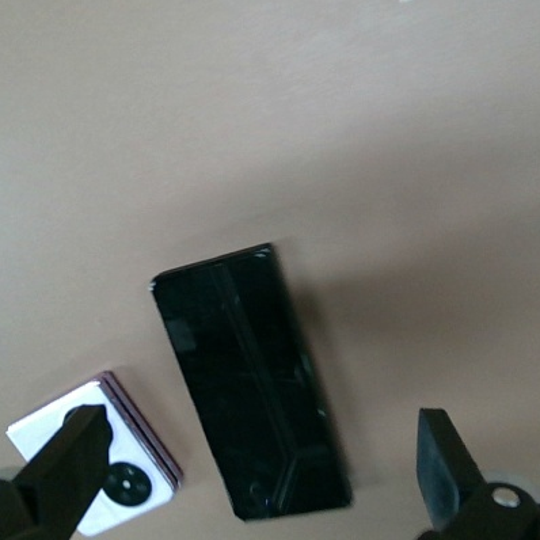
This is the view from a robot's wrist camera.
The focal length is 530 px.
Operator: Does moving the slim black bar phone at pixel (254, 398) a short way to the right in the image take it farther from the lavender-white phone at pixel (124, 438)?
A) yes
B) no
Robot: A
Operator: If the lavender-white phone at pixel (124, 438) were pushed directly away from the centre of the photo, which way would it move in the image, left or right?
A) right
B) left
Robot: B
